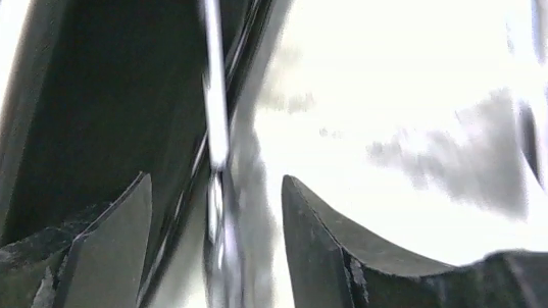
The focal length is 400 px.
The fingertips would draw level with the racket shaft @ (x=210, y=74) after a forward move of 5 cm.
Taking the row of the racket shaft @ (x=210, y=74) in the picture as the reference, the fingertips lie below it.
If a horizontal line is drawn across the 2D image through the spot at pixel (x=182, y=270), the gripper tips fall above it.
